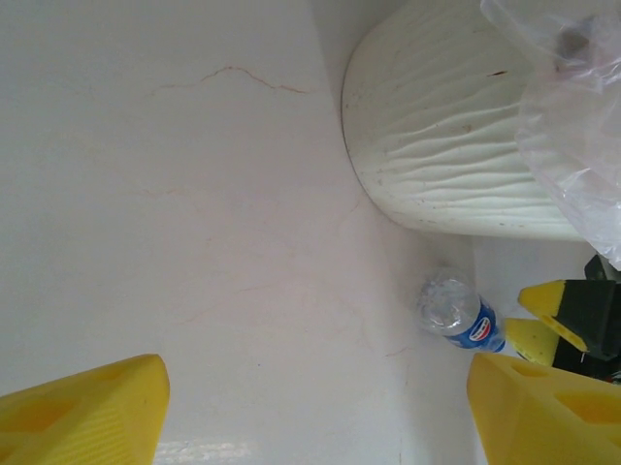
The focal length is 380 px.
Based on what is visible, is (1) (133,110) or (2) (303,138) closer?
(1) (133,110)

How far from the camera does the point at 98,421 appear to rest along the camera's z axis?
6.6 centimetres

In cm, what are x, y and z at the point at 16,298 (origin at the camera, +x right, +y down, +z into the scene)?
(-16.3, 3.7, 20.9)

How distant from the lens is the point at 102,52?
0.234 metres

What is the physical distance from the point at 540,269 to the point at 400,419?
0.326 meters

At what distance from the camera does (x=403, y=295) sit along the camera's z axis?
0.383m

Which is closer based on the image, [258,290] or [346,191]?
[258,290]

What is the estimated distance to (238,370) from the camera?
0.282m

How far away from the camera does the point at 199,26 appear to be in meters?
0.269

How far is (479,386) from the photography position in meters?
0.089

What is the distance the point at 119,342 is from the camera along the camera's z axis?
238mm

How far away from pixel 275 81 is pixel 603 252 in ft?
0.812

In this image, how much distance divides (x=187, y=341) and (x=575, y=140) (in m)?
0.250

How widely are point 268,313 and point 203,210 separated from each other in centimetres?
9.4

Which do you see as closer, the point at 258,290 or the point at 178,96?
the point at 178,96

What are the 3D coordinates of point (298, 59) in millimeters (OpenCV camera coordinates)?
(-11, -144, 316)

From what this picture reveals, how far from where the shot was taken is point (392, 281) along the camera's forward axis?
0.375m
